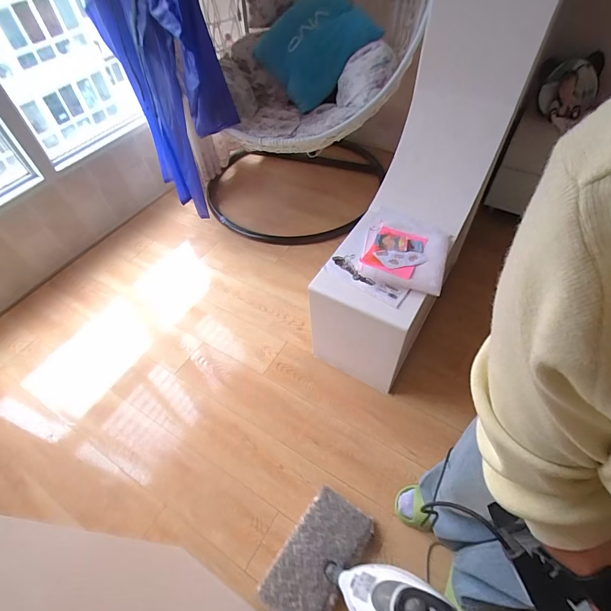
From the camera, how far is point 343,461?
3.697 feet

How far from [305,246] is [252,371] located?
0.692 meters

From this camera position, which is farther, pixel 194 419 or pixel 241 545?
pixel 194 419

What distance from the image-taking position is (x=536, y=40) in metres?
1.380

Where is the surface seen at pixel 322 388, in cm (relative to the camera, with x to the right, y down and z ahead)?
(6.4, 30.2, 128.1)

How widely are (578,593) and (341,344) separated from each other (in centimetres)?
96.0

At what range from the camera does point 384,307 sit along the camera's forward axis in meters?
0.995

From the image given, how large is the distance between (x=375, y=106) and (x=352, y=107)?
8.1 cm

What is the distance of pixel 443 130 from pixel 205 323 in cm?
123.5

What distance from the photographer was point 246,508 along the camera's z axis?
3.453 feet

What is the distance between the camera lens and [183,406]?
1245 millimetres

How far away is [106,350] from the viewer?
1667 mm

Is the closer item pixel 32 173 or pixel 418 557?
pixel 418 557

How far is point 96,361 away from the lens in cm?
163.5

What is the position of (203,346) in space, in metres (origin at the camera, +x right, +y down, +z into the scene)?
(-0.405, 0.161, 1.401)

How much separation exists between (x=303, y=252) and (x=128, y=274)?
2.812 ft

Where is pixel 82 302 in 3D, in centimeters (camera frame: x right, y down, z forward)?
(-98.5, -1.5, 155.3)

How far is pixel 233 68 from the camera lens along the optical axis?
154.1 cm

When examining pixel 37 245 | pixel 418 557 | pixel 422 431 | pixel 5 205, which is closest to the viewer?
pixel 418 557

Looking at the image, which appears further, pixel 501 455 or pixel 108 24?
pixel 108 24

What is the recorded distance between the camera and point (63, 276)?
1657mm

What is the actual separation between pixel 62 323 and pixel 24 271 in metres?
0.295

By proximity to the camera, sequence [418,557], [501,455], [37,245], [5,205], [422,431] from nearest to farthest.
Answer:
[501,455] → [418,557] → [422,431] → [5,205] → [37,245]
